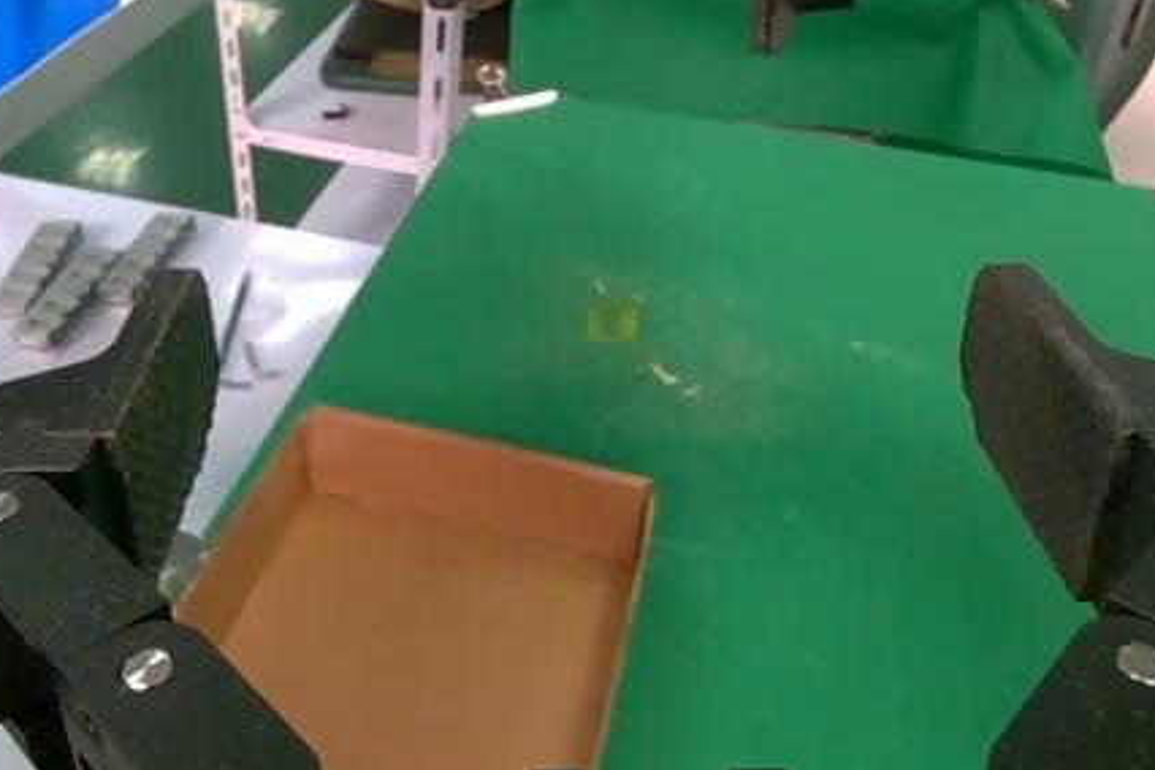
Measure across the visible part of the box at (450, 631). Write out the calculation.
True size ~ 19.4 cm
Endpoints: (200, 577), (618, 668)
Apparent size = sqrt((618 - 200)**2 + (668 - 577)**2) = 428 px
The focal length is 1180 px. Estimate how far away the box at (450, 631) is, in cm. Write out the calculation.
Distance from the camera = focal length * true size / apparent size = 1180 * 19.4 / 428 = 53.5 cm
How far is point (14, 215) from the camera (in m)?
1.032
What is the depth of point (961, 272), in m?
0.807
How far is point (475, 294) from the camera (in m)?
0.766
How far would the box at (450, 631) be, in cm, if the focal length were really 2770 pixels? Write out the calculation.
Distance from the camera = focal length * true size / apparent size = 2770 * 19.4 / 428 = 125.6 cm
